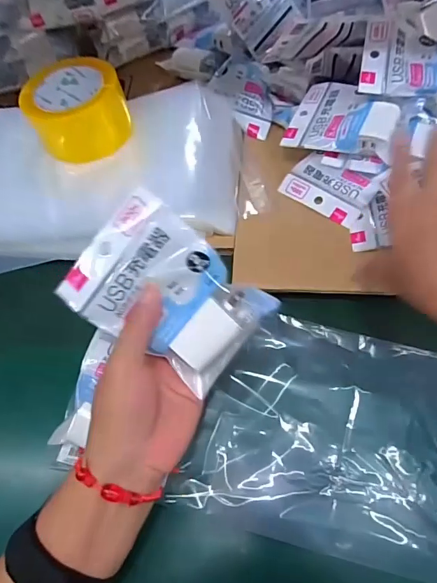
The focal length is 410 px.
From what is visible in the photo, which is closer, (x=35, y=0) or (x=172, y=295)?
(x=172, y=295)

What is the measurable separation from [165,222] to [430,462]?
11.51 inches

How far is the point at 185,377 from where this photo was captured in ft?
0.98

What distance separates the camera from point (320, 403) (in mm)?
357

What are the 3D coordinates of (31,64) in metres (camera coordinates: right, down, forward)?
(-0.251, -0.301, 0.602)

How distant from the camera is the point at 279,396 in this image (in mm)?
362

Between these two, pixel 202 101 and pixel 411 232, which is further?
pixel 202 101

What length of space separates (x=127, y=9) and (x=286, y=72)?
0.22 m

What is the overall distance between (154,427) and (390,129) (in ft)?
1.26

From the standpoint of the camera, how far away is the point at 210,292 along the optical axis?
0.906 feet

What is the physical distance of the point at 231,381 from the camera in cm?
36.9

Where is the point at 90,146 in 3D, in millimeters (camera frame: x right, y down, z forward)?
(-145, -163, 497)

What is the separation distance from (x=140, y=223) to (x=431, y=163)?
0.23 metres

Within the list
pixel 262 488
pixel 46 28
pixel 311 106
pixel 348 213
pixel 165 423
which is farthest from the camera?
pixel 46 28

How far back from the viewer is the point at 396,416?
0.35m

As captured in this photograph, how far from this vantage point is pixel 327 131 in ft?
1.53

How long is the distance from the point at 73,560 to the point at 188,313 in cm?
16.6

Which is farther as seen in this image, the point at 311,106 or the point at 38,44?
the point at 38,44

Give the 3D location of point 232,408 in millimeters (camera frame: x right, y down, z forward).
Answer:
(13, 107, 361)

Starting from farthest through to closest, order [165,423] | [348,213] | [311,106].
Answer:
[311,106], [348,213], [165,423]

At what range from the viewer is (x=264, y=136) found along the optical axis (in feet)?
1.76

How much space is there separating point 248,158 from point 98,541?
42.9 cm

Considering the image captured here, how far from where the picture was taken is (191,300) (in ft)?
0.93
